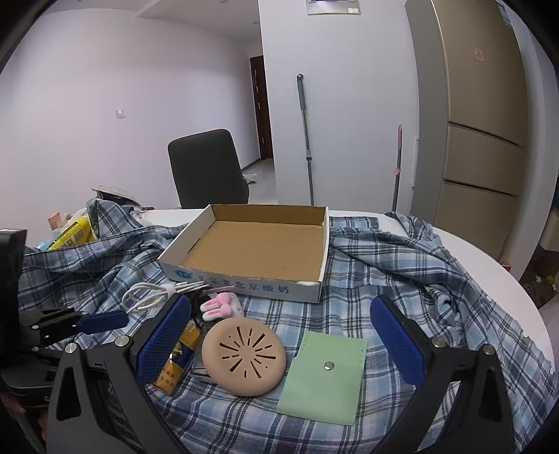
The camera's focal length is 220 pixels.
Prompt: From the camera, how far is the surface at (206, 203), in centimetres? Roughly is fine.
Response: Roughly 119cm.

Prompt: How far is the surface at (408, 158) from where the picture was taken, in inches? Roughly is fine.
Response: The surface at (408, 158) sits about 44in away.

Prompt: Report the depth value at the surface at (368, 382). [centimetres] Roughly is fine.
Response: I'd estimate 16cm.

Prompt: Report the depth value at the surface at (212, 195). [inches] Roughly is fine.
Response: Estimated at 46in.

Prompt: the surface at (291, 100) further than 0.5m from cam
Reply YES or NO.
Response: YES

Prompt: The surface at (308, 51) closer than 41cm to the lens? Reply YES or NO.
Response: NO

